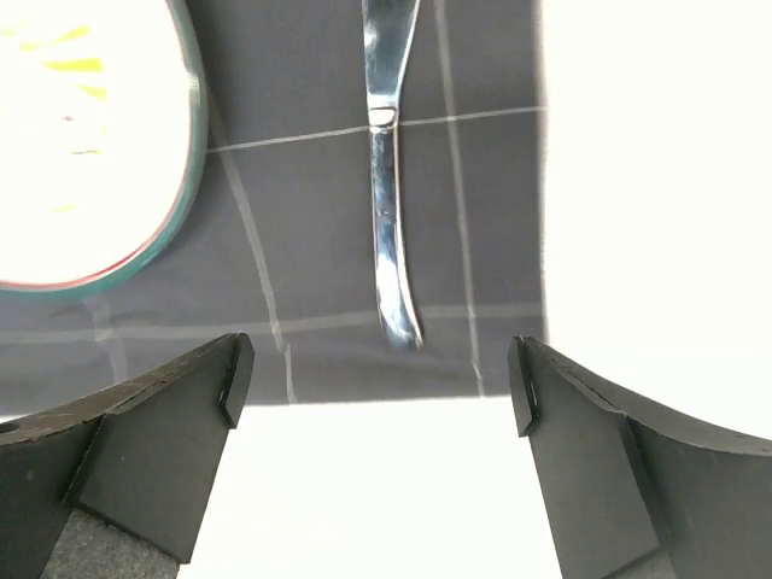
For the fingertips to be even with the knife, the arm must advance 10.7cm.
